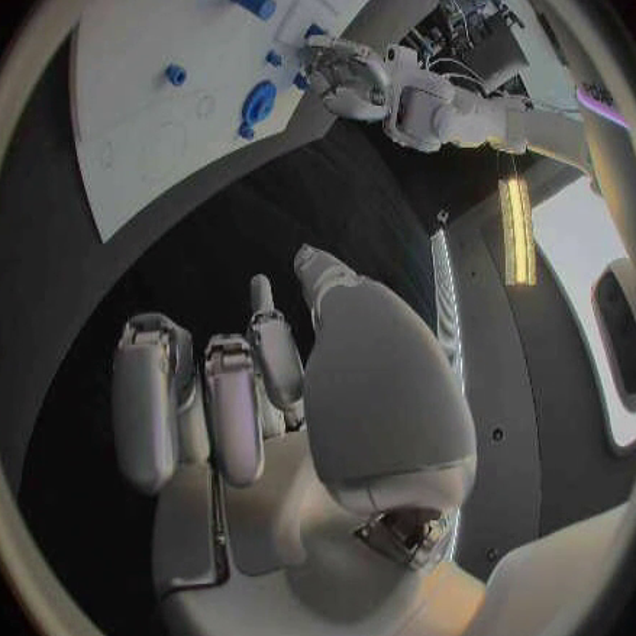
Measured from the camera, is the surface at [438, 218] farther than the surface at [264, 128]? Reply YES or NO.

YES.

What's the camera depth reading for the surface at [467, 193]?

230.0 centimeters.

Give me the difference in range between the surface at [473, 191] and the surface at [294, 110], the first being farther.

188.9 centimeters.

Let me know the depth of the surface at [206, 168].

25.9 centimeters.

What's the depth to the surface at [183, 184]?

23.3 centimeters.

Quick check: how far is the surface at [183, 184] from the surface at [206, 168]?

4.9 centimeters.

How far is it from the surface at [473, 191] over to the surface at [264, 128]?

341.2 centimeters.

